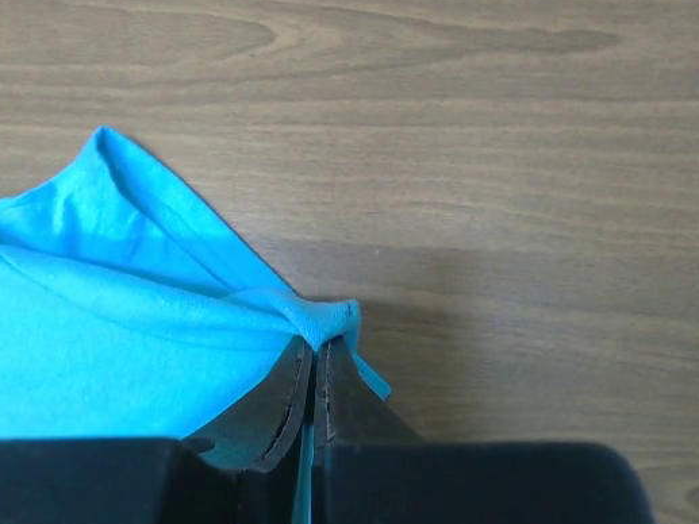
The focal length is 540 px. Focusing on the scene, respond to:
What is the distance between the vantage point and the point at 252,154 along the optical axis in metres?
0.224

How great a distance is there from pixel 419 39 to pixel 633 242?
0.113 m

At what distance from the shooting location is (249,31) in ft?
0.752

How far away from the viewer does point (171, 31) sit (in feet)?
0.772

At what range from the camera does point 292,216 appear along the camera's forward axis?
21.8 cm

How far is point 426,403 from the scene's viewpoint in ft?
0.667

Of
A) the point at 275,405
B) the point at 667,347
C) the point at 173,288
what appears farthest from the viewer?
the point at 173,288

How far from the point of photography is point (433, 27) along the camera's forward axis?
21.6 cm

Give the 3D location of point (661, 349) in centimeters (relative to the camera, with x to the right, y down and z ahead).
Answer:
(11.2, 3.1, 19.2)

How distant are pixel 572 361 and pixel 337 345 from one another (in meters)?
0.109

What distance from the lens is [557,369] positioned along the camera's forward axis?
0.197m

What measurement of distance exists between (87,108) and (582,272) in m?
0.220

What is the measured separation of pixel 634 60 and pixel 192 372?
8.24 inches

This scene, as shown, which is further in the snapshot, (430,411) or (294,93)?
(294,93)

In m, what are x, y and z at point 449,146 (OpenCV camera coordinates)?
(0.039, -0.045, 0.211)

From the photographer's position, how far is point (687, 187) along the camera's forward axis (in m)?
0.196

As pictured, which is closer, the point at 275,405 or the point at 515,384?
the point at 275,405

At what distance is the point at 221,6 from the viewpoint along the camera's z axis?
9.15 inches

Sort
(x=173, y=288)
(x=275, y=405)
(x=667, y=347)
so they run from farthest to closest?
(x=173, y=288), (x=667, y=347), (x=275, y=405)

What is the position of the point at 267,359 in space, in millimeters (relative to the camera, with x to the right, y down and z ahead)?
(-33, 39, 210)

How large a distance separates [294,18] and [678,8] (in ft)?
0.485

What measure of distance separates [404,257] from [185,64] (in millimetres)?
128
